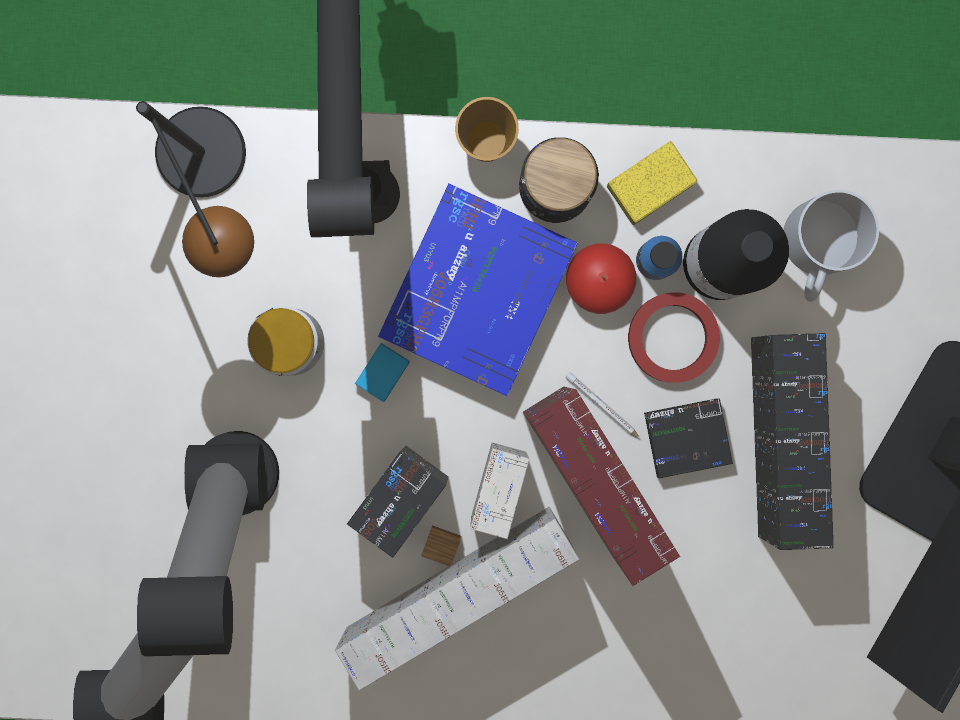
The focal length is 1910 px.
Q: what is distance of the ball seen at 227,238 to the camera
A: 1.85 m
Q: How much distance separates the camera from pixel 413,261?
A: 2.19 m
Q: how far away is pixel 496,214 from the camera in this shot
A: 2.19 m
Q: Let me know the depth of pixel 713,262.
A: 2.01 m
Q: Along the viewing direction, how far away is pixel 766,565?
A: 2.25 m
